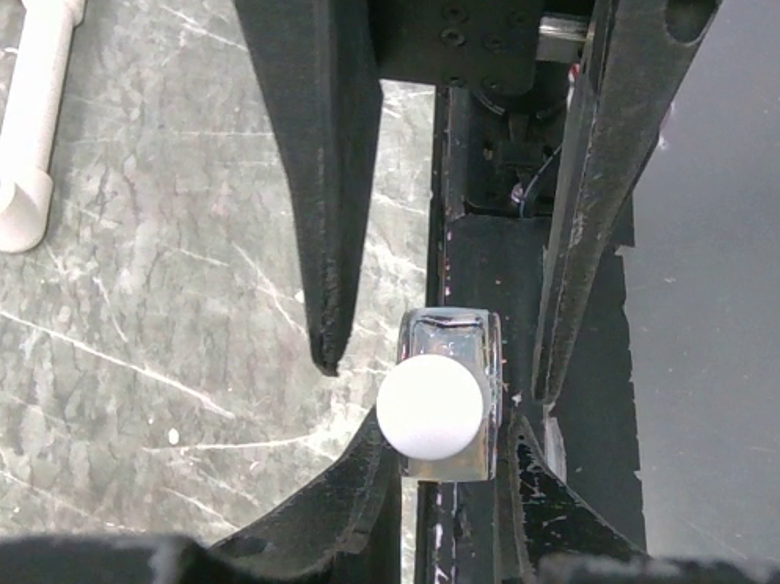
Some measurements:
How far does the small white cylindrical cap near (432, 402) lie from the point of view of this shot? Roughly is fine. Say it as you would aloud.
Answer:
Ten centimetres
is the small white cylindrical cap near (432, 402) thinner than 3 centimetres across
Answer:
Yes
